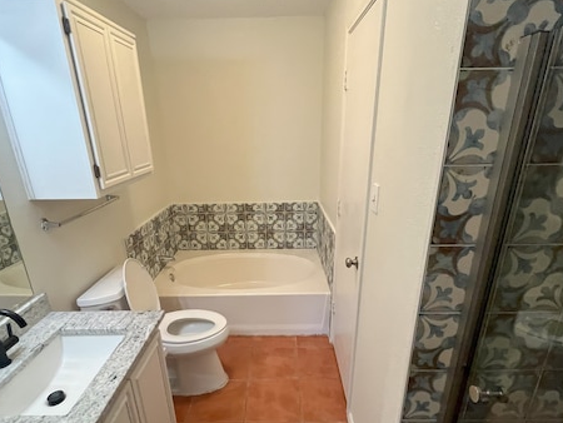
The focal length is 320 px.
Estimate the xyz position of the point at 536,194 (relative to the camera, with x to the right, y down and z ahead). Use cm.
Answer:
(62, -4, 81)

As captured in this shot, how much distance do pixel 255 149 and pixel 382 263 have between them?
6.79 ft

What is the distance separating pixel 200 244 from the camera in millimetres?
3205

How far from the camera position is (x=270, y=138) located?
3.00 metres

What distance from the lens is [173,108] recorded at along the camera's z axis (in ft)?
9.66

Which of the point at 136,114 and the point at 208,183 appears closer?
the point at 136,114

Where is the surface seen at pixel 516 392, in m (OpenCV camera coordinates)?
(0.74, 0.57, 0.98)

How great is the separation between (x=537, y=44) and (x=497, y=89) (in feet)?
0.30

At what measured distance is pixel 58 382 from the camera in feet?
3.84

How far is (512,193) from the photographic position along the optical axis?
770 mm

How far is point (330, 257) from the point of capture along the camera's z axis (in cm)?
245

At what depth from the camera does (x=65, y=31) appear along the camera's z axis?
1.28 metres

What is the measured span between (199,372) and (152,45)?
8.51 feet

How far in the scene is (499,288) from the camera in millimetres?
853

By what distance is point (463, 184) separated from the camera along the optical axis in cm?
78

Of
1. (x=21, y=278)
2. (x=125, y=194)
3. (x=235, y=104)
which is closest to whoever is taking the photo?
(x=21, y=278)

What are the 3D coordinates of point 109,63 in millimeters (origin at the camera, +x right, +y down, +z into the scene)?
(-798, -673, 1577)

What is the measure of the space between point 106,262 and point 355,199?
1504mm

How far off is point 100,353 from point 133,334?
171 millimetres

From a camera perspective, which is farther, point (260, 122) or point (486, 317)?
point (260, 122)

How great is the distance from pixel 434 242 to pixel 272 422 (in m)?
1.51

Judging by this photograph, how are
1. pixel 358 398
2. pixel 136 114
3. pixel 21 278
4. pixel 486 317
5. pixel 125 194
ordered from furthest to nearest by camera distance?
pixel 125 194, pixel 136 114, pixel 358 398, pixel 21 278, pixel 486 317

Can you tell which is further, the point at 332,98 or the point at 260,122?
the point at 260,122
